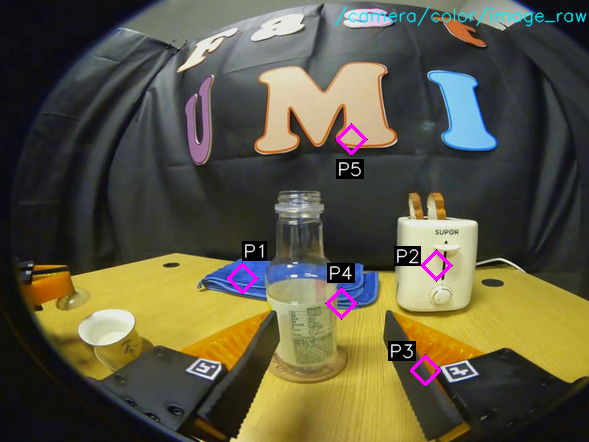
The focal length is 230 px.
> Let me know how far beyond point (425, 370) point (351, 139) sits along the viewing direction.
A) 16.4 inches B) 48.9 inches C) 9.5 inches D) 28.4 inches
A
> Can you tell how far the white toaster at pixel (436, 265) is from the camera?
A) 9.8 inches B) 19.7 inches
A
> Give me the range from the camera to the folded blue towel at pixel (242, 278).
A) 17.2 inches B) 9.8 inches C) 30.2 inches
A
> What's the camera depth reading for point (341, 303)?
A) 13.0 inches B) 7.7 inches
A
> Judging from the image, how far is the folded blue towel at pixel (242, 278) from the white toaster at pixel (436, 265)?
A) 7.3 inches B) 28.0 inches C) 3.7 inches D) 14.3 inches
D
